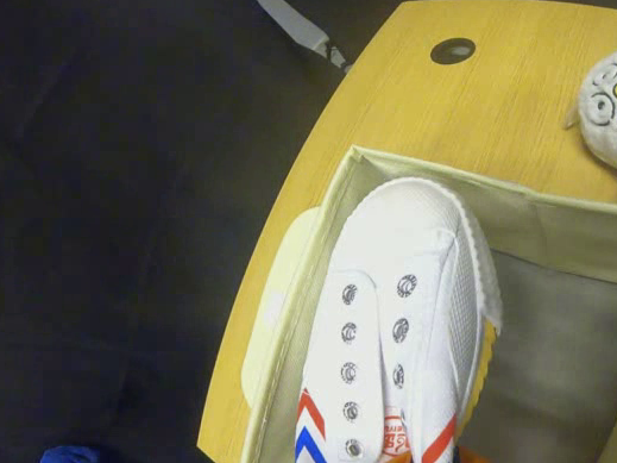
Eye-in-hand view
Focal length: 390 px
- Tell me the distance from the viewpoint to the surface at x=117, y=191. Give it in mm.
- 711 mm
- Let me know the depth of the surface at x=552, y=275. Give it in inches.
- 10.4 in
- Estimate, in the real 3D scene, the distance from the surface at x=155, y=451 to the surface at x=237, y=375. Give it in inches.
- 26.3 in
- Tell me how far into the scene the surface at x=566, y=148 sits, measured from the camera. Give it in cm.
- 30.7 cm
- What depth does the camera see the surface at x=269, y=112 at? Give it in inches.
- 34.9 in
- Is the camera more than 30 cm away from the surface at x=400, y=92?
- yes
